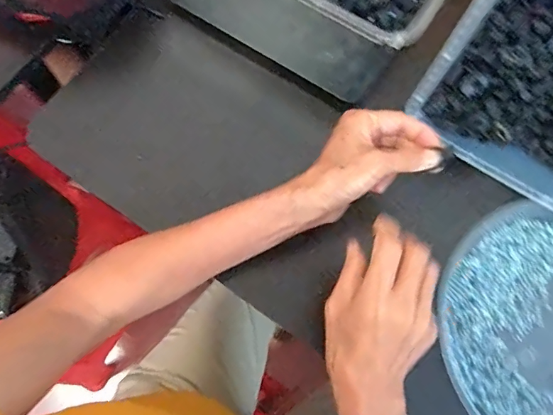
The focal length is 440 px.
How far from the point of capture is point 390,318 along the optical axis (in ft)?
0.98

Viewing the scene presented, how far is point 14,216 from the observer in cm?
64.9

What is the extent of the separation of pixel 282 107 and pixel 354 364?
1.145ft

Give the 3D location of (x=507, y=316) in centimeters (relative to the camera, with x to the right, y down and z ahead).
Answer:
(21.1, 10.0, 41.0)

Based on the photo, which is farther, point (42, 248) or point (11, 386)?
point (42, 248)

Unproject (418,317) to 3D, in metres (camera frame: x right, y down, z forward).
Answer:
(0.099, 0.077, 0.310)

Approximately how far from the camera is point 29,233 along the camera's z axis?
2.137ft

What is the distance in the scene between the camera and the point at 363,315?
304 mm

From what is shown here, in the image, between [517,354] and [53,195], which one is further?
[53,195]

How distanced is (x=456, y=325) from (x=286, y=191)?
0.20 metres

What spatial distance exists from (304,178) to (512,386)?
0.26m

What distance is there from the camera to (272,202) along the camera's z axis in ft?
1.15

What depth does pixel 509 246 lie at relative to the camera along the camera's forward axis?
1.397 ft

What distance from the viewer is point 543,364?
403mm

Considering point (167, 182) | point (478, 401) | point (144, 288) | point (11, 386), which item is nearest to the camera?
point (11, 386)

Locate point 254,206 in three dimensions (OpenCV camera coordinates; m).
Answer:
(-0.018, -0.001, 0.352)

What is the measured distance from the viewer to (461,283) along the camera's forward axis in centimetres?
41.3

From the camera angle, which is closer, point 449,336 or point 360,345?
point 360,345

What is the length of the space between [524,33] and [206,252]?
33.7 cm

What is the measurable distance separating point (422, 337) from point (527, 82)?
0.851 feet

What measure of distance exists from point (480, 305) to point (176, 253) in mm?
279

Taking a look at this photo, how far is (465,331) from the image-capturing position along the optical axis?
1.320 feet

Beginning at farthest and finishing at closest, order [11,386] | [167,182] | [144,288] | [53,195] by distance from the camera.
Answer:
[53,195] → [167,182] → [144,288] → [11,386]
